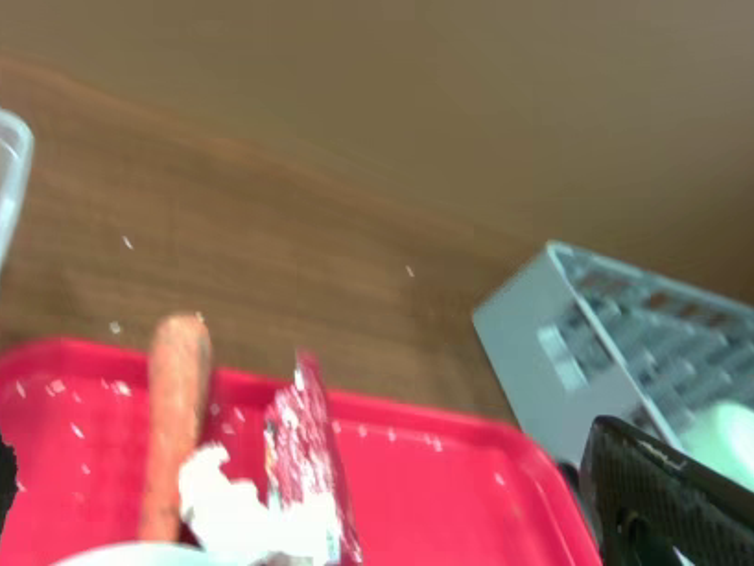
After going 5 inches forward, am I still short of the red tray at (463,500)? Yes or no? yes
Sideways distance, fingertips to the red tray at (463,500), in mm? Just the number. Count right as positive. +112
